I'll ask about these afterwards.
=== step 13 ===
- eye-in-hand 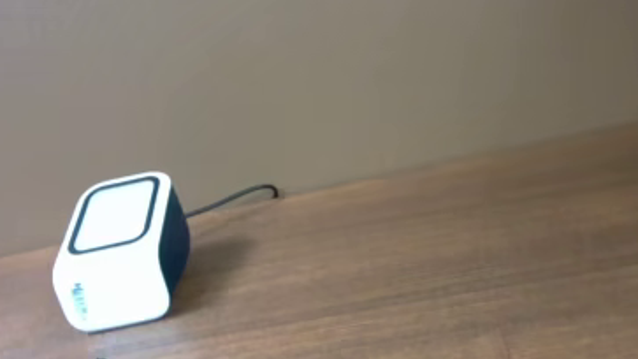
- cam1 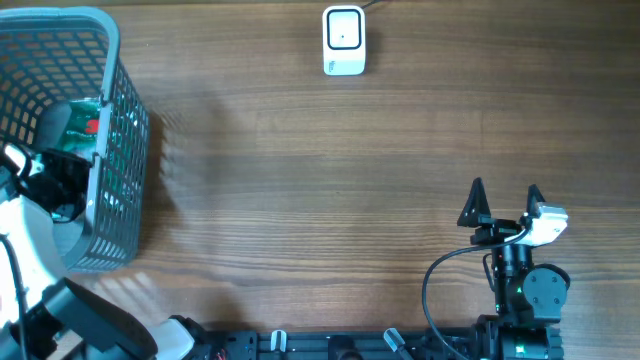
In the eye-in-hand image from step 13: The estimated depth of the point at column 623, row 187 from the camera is 47.4 centimetres.
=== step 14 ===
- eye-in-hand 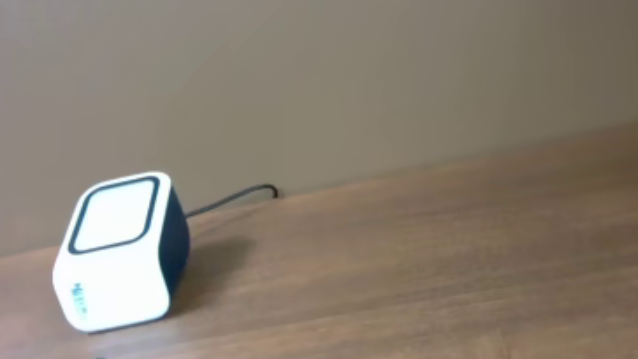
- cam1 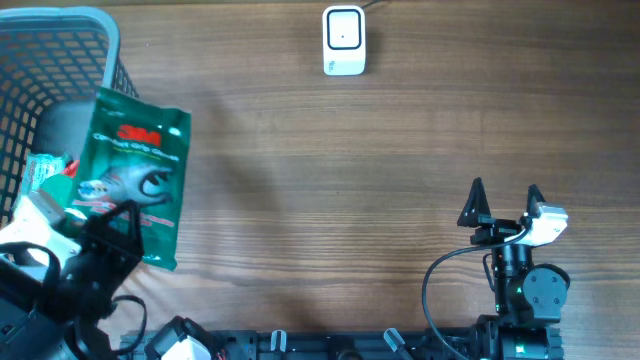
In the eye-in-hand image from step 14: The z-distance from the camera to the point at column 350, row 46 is 57.1 centimetres.
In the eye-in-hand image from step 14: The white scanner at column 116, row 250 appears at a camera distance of 48.0 centimetres.
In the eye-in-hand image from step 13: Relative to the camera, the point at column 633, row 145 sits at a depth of 54.0 centimetres.
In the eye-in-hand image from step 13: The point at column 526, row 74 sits 56.9 centimetres from the camera.
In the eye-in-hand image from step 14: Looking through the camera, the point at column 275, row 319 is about 44.1 centimetres away.
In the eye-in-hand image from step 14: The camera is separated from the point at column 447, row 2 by 54.4 centimetres.
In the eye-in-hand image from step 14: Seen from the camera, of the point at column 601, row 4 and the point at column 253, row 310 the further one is the point at column 601, row 4.
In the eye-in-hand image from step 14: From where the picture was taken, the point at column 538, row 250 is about 42.6 centimetres away.
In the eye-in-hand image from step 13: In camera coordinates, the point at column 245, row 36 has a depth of 57.5 centimetres.
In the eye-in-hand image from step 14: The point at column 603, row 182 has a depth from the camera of 49.2 centimetres.
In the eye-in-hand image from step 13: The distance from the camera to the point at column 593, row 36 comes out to 54.7 centimetres.
